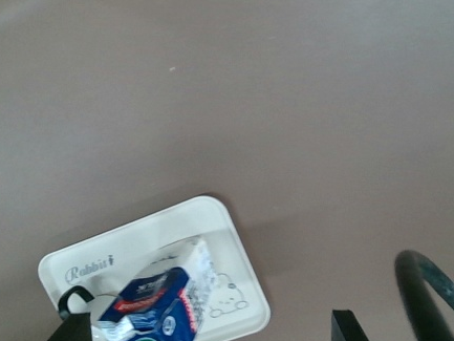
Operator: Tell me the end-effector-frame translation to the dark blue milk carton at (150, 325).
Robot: 2.8 in to the left; 4.4 in down; 8.2 in forward
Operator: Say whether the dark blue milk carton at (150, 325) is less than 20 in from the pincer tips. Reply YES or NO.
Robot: YES
